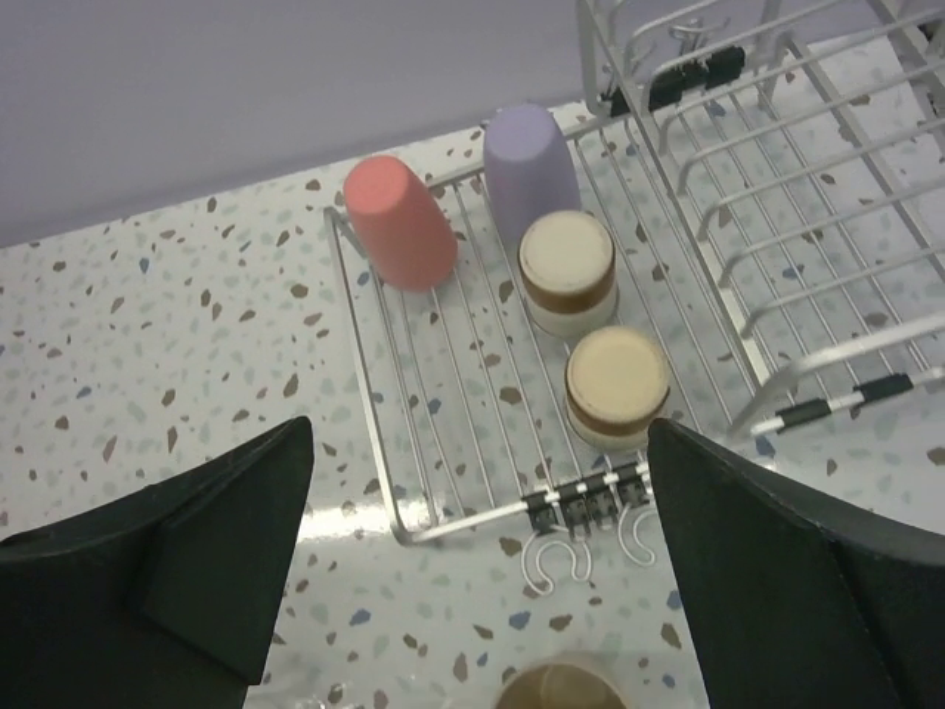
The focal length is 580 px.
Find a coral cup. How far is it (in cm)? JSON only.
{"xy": [402, 222], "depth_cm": 43.8}
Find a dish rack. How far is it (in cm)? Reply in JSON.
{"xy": [459, 401], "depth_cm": 52.5}
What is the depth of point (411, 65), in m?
0.546
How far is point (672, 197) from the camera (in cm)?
32.6
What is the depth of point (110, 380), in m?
0.619
